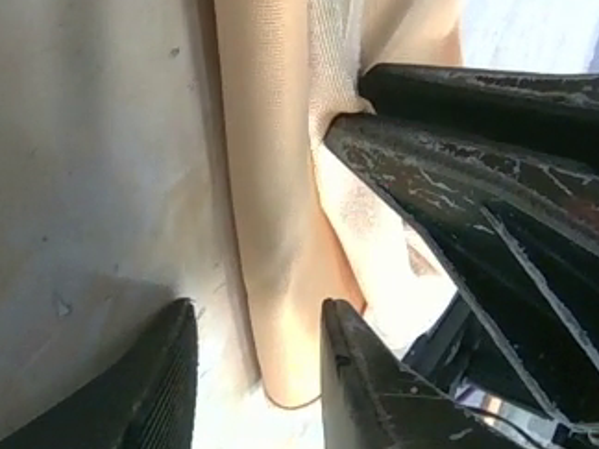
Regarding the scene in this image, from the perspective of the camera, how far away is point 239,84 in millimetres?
127

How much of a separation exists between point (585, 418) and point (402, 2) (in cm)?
9.3

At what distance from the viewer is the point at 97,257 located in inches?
4.66

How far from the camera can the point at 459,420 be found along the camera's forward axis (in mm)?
91

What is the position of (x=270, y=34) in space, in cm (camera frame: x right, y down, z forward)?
(-0.4, -2.9, 12.0)

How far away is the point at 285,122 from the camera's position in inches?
5.33

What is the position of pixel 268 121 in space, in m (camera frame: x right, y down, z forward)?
(-0.005, -0.017, 0.133)

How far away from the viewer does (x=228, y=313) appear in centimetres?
17.2

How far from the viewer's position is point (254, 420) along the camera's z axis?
21.8 centimetres

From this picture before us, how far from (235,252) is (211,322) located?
1.6 cm

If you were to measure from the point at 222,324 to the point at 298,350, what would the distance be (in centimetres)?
3.1

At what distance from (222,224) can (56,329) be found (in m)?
0.04

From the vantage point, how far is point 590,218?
0.421 feet

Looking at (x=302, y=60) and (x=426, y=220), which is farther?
(x=426, y=220)

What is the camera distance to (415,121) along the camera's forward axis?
16.2cm

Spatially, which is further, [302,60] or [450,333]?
[450,333]

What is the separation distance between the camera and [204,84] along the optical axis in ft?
0.42

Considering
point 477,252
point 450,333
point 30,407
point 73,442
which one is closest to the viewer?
point 73,442

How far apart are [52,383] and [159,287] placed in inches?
1.06

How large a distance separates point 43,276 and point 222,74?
0.04 metres

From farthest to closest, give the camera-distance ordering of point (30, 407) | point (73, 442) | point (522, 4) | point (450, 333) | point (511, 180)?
point (450, 333), point (522, 4), point (511, 180), point (30, 407), point (73, 442)

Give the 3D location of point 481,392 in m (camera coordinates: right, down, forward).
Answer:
(0.110, 0.102, 0.494)

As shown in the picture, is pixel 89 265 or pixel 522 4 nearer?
pixel 89 265
